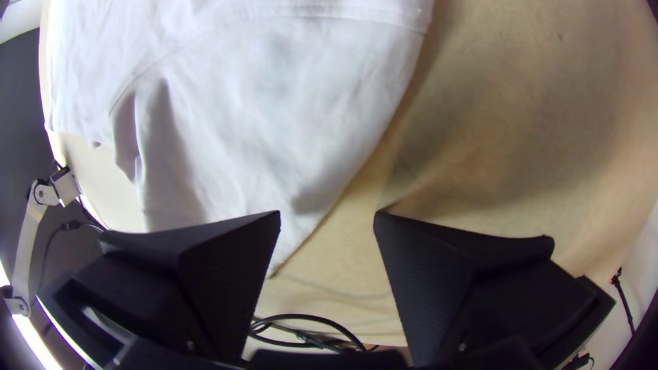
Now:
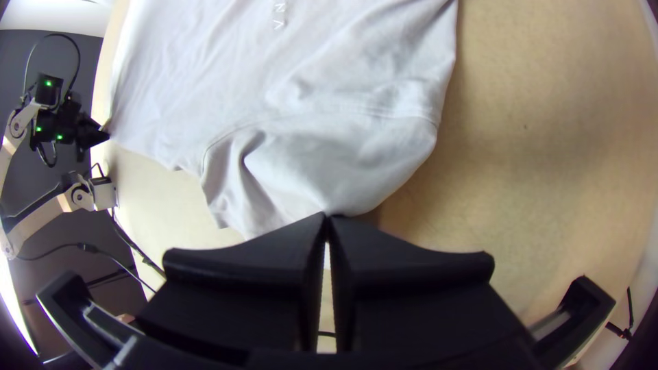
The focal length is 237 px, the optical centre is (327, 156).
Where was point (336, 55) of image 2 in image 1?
out of view
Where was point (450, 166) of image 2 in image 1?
[451, 86]
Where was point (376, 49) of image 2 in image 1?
out of view
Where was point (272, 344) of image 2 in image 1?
on the gripper
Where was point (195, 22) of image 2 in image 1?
out of view
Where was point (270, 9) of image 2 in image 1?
out of view
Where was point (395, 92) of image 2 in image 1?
out of view
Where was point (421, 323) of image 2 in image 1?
on the gripper
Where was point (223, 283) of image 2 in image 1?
on the gripper
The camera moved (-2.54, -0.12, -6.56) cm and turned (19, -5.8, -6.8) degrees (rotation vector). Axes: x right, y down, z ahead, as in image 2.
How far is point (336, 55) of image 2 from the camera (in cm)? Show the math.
In image 1: out of view, so can't triangulate
Estimated depth: about 15.5 cm
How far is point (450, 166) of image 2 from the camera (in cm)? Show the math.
In image 1: (451, 86)
Lens distortion: too large to triangulate
Estimated depth: about 14.3 cm
